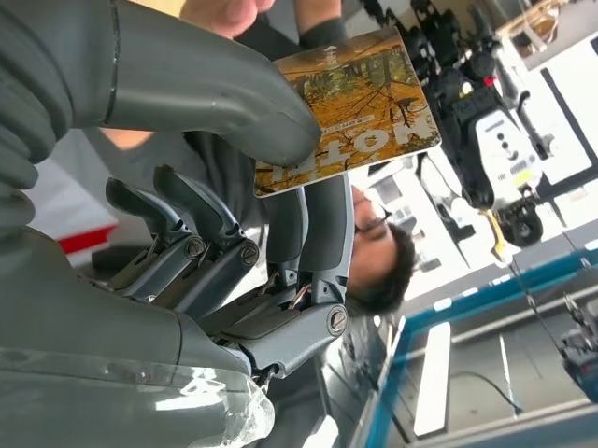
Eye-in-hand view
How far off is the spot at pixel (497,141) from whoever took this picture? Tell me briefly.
Around 5.6 ft.
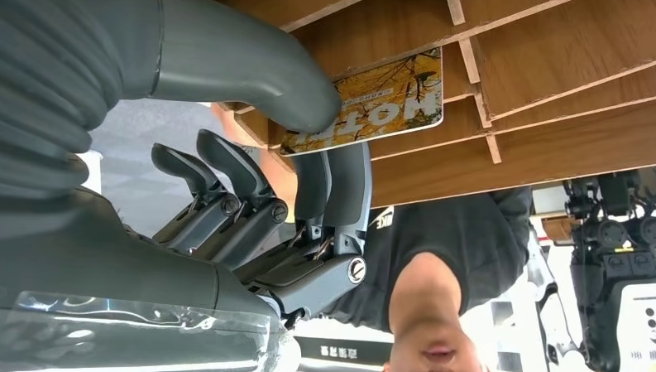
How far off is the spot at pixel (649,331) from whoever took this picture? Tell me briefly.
Around 4.5 ft.
